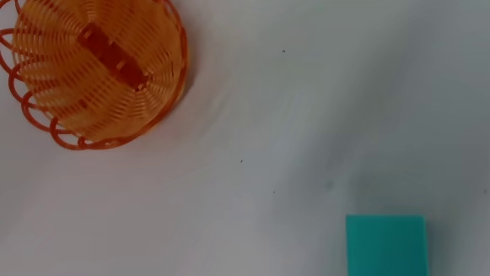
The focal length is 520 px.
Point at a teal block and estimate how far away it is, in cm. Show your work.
Location: (386, 246)
Edge pixels: (347, 249), (427, 249)
Apparent size = 427 - 347 = 80 px
Actual size ≈ 4.2 cm
Depth = focal length · actual size / apparent size = 520 · 4.2 / 80 = 27.3 cm
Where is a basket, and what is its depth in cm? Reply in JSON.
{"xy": [105, 81], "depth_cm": 37.8}
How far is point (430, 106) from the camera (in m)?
0.336
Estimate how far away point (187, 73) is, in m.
0.371
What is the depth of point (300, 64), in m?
0.356
